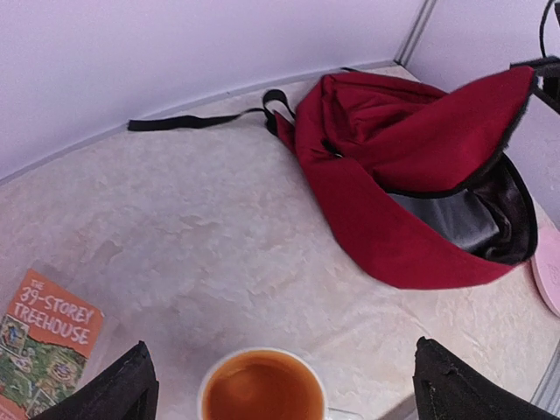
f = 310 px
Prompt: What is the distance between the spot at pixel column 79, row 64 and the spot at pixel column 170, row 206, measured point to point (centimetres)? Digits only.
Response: 24.6

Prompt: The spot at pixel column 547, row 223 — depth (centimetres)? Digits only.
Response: 51.4

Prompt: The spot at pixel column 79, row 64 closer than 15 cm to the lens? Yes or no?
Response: no

